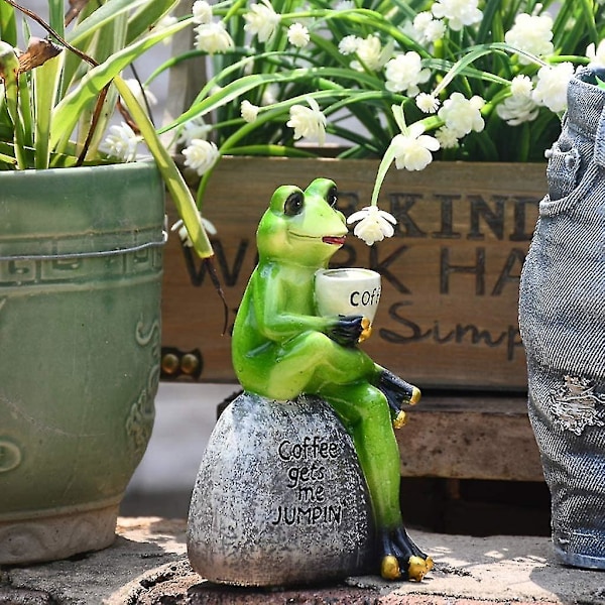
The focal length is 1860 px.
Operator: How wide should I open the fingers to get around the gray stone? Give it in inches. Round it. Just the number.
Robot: 4
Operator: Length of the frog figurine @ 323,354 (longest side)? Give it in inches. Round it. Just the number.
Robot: 9
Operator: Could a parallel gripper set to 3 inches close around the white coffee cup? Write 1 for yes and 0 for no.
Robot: 1
